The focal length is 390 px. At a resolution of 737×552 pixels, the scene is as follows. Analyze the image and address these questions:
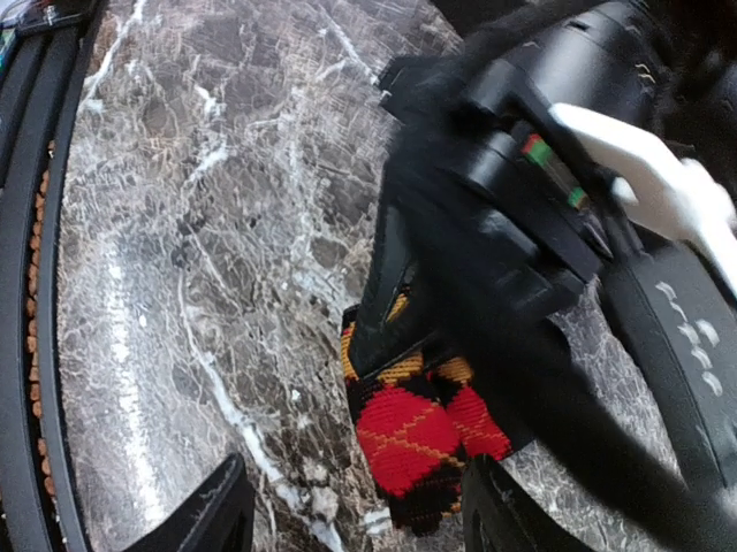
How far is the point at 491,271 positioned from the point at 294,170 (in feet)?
0.425

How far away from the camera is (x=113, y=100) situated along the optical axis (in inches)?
7.50

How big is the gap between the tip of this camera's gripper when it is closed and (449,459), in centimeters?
3.8

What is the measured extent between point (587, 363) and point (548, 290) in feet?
0.390

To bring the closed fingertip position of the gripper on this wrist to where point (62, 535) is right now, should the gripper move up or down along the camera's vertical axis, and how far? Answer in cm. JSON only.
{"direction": "down", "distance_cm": 5.1}

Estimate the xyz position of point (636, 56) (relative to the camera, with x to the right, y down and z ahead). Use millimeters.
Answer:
(88, -70, 90)

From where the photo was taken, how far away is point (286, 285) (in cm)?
17.0

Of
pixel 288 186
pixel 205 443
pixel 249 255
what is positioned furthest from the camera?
pixel 288 186

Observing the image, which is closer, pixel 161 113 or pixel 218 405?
pixel 218 405

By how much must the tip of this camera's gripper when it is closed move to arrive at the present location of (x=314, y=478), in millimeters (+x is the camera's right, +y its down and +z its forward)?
(-17, 27, 46)

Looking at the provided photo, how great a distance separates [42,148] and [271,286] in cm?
16.1

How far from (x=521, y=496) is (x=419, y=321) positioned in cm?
6.1

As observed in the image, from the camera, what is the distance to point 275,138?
8.03 inches

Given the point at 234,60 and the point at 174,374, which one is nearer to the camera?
the point at 174,374

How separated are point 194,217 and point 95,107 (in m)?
0.110

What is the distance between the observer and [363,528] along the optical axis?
0.135 meters

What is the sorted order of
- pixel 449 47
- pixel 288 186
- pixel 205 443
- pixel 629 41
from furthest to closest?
pixel 449 47 → pixel 288 186 → pixel 205 443 → pixel 629 41

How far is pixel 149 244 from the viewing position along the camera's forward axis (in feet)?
0.531

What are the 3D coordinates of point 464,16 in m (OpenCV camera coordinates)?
(0.096, -0.234, 0.294)

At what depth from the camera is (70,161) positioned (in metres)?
0.167

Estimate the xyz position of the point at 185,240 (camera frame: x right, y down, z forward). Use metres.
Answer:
(-0.078, -0.016, 0.167)

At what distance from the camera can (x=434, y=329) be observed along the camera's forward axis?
0.119 meters

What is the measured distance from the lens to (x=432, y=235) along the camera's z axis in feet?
0.315

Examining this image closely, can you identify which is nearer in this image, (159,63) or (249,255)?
(249,255)

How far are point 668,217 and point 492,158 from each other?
45 mm

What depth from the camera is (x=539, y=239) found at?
9.8cm

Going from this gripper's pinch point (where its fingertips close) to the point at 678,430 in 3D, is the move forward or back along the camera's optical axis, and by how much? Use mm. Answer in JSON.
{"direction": "back", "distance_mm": 46}
